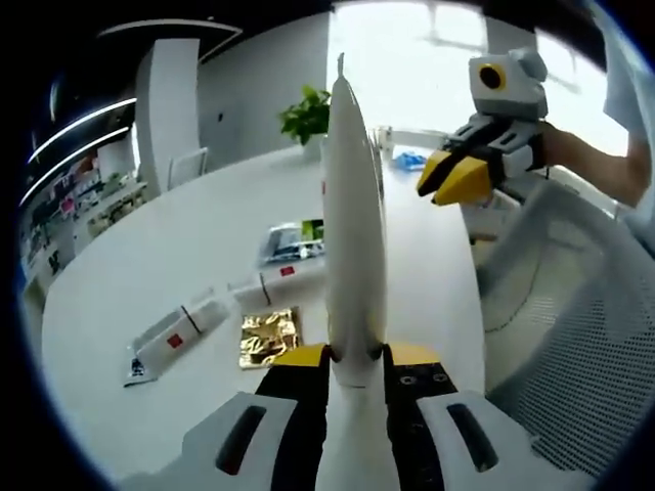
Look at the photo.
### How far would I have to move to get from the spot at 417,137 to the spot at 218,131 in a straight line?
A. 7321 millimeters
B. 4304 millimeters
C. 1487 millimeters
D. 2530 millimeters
D

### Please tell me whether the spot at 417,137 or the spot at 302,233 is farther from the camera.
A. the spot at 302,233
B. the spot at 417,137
B

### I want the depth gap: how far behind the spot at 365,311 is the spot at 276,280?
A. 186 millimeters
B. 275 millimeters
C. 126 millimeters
C

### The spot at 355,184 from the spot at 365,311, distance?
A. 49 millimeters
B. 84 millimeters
A

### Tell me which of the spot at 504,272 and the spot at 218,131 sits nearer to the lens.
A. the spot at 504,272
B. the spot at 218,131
A

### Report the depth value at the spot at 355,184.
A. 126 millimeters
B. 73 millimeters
B

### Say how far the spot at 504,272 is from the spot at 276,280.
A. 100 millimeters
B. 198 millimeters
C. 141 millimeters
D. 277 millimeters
D

